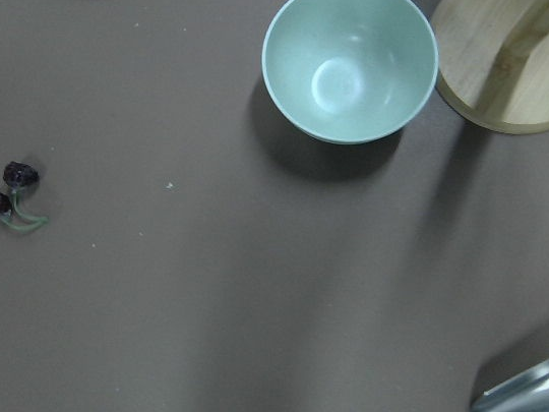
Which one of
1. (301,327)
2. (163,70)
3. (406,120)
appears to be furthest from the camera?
(163,70)

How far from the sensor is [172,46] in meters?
0.43

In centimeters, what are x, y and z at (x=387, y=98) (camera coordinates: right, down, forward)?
(9.5, -9.1, 39.6)

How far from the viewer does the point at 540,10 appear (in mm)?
338

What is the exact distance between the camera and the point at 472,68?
0.40 metres

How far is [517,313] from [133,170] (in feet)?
1.13

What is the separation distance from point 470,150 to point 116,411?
1.205 ft

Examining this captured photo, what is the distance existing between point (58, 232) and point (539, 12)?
422 mm

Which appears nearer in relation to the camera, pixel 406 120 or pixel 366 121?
pixel 406 120

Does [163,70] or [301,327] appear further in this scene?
[163,70]

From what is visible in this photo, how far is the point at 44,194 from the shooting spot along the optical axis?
0.42m

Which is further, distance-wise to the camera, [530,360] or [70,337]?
[70,337]

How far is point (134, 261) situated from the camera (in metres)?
0.40

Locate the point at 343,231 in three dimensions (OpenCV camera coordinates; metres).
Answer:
(0.058, 0.021, 0.398)

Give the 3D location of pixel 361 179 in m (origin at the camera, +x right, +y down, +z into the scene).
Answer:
(0.074, -0.023, 0.403)

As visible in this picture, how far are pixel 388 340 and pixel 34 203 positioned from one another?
1.076 feet

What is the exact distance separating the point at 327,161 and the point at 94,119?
0.21 meters

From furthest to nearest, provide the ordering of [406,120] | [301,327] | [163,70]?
[163,70], [301,327], [406,120]

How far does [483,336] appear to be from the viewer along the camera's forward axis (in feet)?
1.24

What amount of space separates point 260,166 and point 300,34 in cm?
11.5

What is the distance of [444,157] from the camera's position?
1.318ft

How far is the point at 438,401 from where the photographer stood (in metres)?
0.37

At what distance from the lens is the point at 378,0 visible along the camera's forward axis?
0.38m
